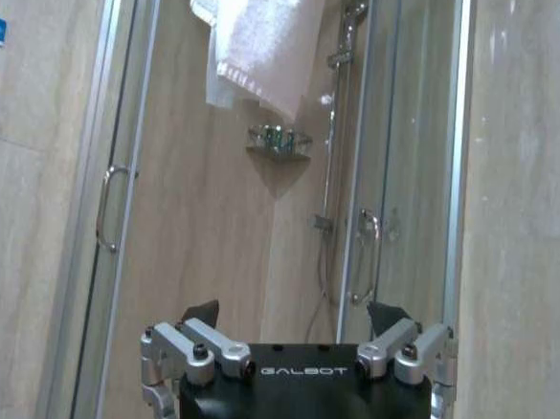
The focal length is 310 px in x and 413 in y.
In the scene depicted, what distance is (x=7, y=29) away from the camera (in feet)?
3.011

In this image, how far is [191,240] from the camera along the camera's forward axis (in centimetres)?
128.6

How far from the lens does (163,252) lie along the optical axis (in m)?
1.209

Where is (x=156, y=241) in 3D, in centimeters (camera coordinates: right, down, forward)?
(-48.1, 9.3, 119.2)

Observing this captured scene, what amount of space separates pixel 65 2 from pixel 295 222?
1026 mm

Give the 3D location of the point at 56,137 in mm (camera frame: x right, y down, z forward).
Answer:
(-725, -176, 991)

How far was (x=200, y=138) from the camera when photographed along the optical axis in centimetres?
130.6

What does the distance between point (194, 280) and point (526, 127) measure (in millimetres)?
1171

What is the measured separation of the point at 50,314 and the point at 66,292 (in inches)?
2.71

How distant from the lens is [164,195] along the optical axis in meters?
1.209

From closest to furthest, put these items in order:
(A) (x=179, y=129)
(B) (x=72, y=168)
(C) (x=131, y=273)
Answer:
(B) (x=72, y=168) → (C) (x=131, y=273) → (A) (x=179, y=129)

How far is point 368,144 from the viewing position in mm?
666

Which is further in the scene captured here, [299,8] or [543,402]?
[543,402]

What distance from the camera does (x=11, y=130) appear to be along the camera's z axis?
92.2 cm

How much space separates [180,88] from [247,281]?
0.697 metres

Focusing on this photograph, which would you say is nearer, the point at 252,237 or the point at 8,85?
the point at 8,85

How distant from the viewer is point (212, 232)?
1.343 metres

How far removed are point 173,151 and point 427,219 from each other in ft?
3.078

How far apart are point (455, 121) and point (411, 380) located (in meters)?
0.934

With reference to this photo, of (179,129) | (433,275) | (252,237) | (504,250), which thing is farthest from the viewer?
(252,237)

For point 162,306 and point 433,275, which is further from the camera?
point 162,306

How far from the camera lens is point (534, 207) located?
759 mm

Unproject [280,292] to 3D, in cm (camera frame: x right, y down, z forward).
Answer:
(0.0, 28.3, 141.9)
